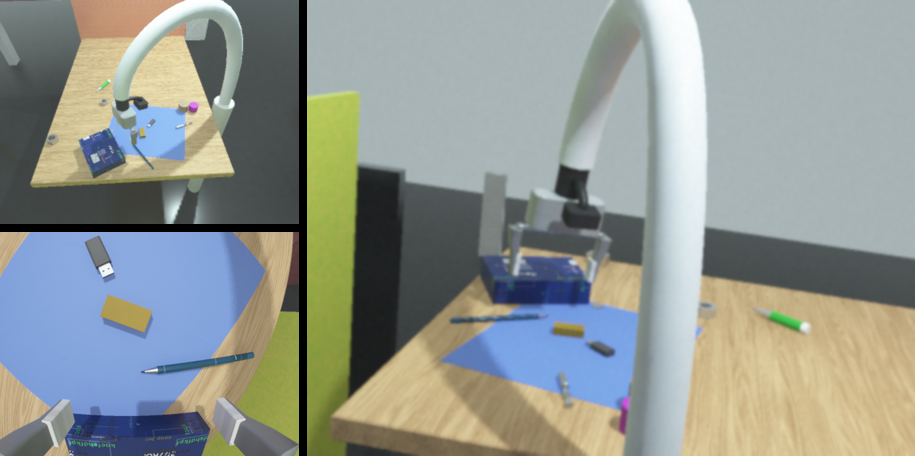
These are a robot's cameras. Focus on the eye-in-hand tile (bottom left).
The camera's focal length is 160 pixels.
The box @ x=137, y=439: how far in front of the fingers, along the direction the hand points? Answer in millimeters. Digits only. 23
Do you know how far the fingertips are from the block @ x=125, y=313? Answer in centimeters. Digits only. 8.8
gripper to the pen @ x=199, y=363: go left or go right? right
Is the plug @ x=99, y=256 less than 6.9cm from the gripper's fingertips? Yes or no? No
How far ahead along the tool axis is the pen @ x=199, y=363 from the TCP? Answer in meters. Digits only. 0.058
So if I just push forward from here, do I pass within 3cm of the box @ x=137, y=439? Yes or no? No
